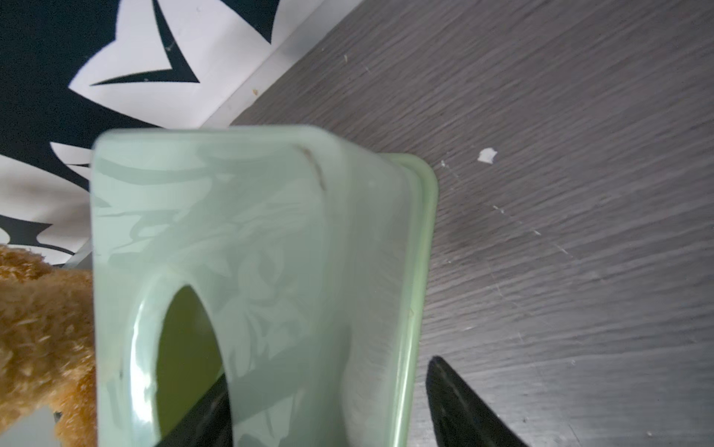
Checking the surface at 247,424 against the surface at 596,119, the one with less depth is the surface at 247,424.
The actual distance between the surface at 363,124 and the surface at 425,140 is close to 39 millimetres.
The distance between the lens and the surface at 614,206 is 105 millimetres.
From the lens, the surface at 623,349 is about 105 millimetres away.
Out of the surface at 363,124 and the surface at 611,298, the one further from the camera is the surface at 363,124.
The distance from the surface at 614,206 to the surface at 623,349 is 56 millimetres.
